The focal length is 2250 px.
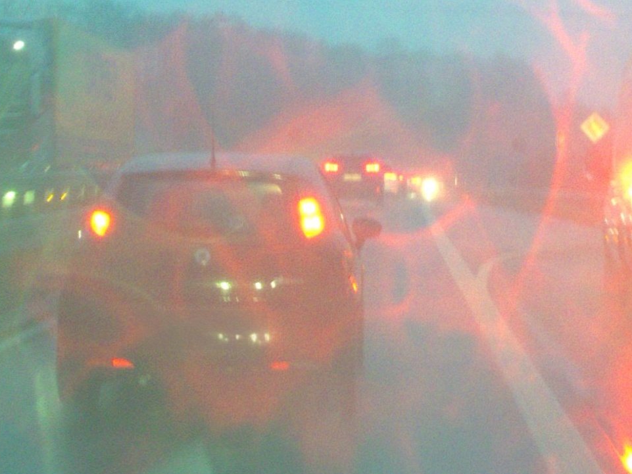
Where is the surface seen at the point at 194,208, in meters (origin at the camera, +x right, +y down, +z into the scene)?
(-0.60, -0.14, 11.14)

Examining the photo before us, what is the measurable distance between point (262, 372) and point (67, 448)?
1024mm

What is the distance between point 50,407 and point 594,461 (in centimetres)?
268

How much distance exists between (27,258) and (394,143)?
4992cm

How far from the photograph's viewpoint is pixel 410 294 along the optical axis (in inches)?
435

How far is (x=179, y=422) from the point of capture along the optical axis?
11109mm

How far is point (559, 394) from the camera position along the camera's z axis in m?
13.5

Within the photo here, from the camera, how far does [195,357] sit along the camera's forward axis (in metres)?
11.1

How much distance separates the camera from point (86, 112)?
36.8 ft

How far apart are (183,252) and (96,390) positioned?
31.6 inches

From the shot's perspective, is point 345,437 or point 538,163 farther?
point 538,163

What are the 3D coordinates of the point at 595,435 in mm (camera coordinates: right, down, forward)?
(1444, 1019, 11656)

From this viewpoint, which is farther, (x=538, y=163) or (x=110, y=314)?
(x=538, y=163)

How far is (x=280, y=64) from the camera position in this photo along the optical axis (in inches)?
436

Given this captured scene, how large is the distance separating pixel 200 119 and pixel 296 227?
2.40 ft

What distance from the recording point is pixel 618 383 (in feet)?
62.2

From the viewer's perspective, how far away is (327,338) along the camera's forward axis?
36.4 feet

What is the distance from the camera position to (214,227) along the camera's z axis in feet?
36.7

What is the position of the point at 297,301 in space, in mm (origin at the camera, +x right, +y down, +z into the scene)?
(-92, 316, 11142)

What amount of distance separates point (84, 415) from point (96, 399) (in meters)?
0.10

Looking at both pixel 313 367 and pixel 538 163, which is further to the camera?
pixel 538 163
